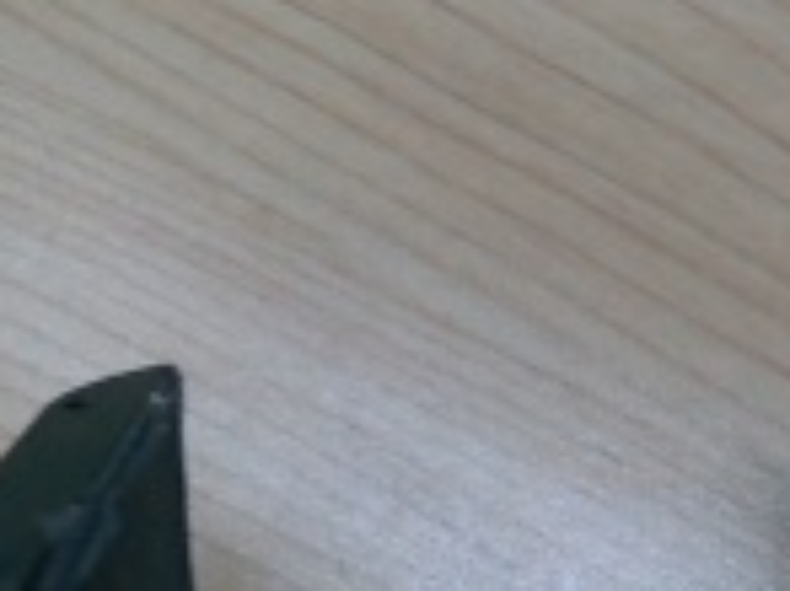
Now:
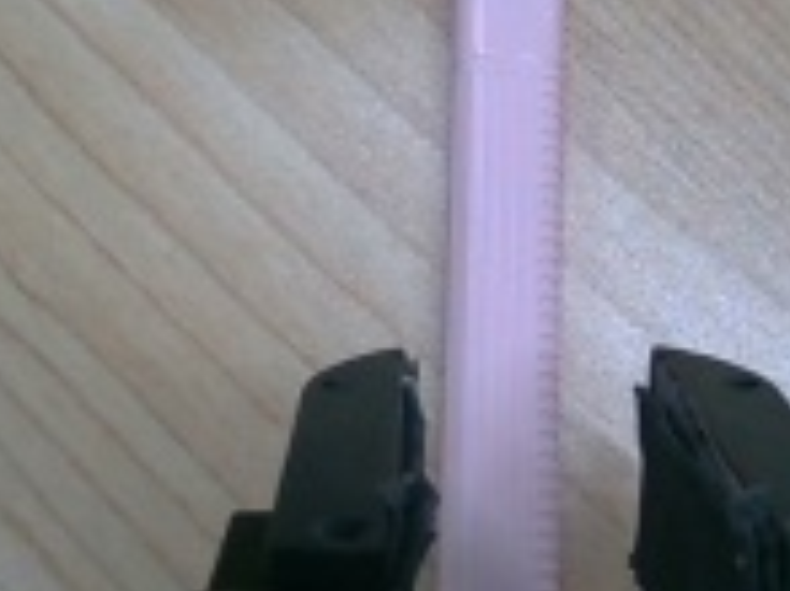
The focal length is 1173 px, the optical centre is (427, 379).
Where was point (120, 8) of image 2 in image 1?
out of view
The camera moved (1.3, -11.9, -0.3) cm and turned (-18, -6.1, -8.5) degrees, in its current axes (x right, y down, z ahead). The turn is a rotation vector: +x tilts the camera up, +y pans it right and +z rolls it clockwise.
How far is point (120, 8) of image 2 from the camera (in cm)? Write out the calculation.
Match in image 1: out of view, so can't triangulate
Estimated depth ≈ 14.3 cm
